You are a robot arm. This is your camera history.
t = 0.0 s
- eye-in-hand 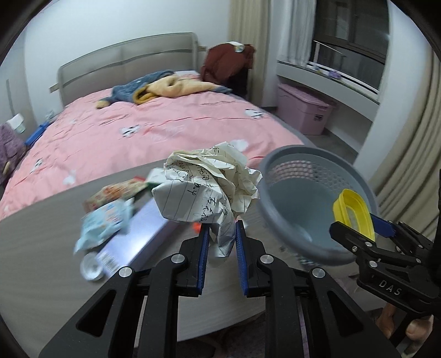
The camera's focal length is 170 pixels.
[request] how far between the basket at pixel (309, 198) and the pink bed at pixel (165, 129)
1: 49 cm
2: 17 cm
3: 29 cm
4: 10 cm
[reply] 1
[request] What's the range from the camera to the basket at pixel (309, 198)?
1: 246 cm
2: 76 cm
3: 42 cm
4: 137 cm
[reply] 3
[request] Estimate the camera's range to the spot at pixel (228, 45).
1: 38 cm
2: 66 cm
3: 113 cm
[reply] 3
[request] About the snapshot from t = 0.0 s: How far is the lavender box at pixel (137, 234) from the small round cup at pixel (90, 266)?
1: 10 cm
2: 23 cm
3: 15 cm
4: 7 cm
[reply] 1
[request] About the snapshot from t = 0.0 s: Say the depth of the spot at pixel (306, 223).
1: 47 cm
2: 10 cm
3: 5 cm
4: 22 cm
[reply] 1
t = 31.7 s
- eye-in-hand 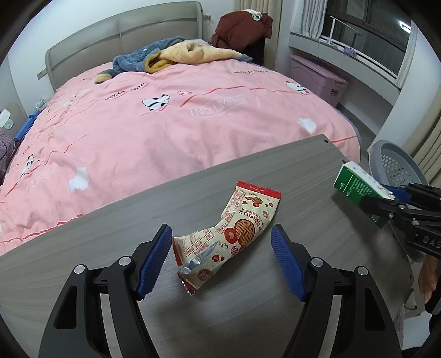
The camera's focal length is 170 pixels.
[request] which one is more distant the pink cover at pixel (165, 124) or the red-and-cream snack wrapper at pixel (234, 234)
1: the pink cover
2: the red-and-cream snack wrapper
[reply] 1
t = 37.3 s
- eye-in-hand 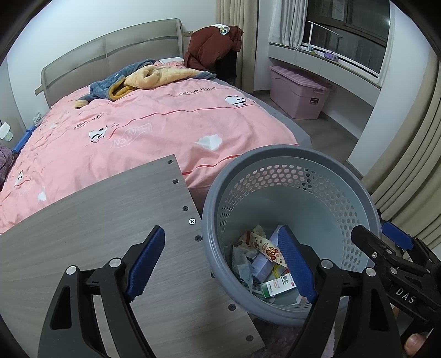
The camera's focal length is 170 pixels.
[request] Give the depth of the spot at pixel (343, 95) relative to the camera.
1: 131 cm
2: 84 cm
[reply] 1
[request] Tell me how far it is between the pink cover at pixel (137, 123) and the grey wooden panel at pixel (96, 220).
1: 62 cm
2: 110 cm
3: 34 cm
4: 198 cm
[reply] 3
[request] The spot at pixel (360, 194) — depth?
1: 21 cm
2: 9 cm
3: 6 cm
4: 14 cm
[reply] 1
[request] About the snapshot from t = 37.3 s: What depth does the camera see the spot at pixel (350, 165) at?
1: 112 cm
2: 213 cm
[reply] 1
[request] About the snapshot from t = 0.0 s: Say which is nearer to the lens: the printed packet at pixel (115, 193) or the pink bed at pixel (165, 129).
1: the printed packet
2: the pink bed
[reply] 1
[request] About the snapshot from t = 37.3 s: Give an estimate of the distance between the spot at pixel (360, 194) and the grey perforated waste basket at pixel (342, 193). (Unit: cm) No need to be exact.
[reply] 4 cm
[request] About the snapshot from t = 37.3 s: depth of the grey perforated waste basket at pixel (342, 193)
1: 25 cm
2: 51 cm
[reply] 1
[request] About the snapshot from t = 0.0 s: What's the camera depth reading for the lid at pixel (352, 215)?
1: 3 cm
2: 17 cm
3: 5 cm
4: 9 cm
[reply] 2
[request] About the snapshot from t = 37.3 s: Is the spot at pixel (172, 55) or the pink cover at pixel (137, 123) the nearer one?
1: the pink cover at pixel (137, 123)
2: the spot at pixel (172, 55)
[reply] 1
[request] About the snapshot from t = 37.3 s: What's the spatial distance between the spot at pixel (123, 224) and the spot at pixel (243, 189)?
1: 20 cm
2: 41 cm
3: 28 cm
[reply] 1
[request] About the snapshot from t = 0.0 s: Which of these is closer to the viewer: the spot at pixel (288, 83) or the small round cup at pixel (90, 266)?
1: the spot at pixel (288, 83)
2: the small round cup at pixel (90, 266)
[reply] 2
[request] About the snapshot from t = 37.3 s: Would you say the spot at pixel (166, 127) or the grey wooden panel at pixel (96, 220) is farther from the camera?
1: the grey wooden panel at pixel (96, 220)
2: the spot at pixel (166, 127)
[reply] 2
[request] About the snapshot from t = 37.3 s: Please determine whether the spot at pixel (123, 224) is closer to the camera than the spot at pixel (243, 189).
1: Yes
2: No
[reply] 1
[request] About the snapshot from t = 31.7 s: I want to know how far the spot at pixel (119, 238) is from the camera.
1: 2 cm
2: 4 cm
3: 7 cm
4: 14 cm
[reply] 4
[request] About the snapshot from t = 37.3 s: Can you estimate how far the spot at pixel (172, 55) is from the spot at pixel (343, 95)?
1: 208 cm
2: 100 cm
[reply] 1
